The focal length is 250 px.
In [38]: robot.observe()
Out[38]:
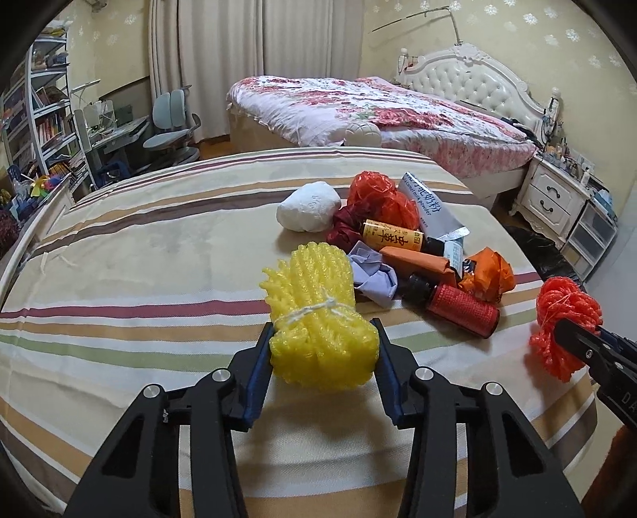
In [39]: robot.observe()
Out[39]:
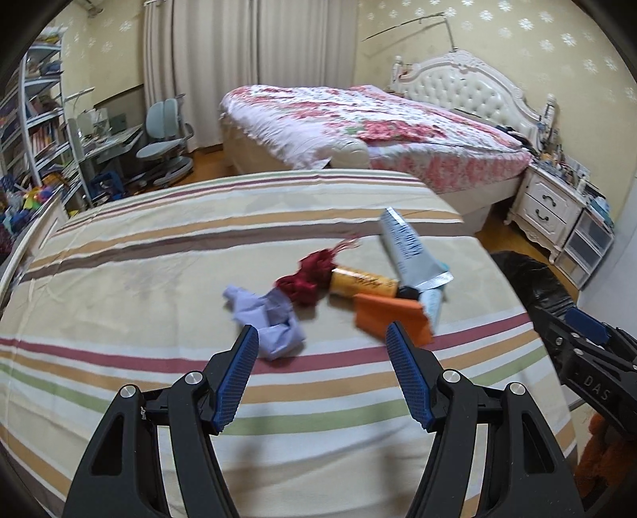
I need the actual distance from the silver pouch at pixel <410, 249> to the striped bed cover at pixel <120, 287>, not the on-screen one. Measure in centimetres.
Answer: 29.1 cm
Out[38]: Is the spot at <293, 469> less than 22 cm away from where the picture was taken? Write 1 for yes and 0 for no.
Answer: 1
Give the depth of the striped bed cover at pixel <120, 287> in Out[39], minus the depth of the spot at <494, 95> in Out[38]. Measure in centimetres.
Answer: -113.1 cm
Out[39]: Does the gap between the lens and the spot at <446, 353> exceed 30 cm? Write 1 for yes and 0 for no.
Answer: 0
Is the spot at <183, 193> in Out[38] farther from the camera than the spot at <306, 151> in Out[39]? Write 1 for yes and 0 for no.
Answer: 0
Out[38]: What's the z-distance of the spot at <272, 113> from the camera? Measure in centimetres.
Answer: 80.3 cm
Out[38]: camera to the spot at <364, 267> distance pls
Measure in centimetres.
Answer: 16.5 cm
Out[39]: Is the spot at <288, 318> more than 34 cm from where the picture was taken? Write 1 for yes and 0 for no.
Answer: 0
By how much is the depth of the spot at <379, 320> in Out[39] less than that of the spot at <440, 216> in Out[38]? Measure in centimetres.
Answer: 4.6 cm
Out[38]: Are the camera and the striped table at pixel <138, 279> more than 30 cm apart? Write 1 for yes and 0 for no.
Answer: 0
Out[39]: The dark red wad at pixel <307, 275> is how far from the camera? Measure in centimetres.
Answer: 18.4 cm
